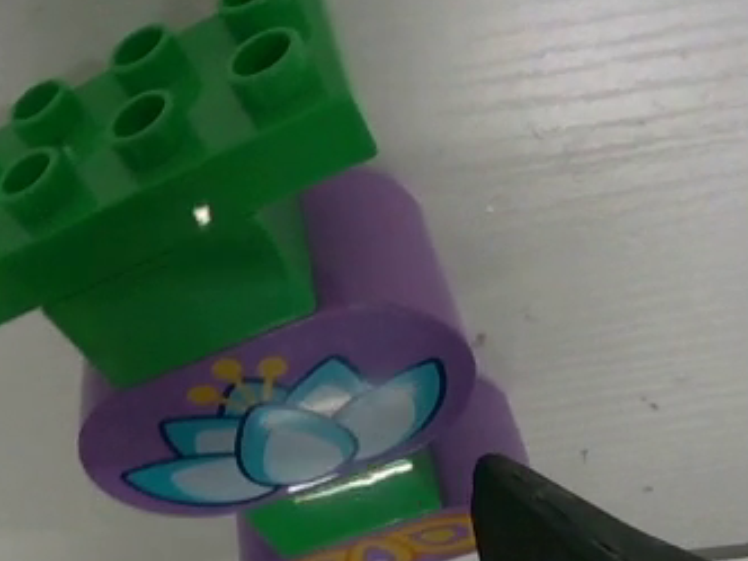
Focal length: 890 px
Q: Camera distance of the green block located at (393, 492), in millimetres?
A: Around 157 millimetres.
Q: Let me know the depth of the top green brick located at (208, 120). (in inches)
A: Maybe 4.2 inches.
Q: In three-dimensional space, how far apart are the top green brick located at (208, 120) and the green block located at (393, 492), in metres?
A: 0.079 metres or so.
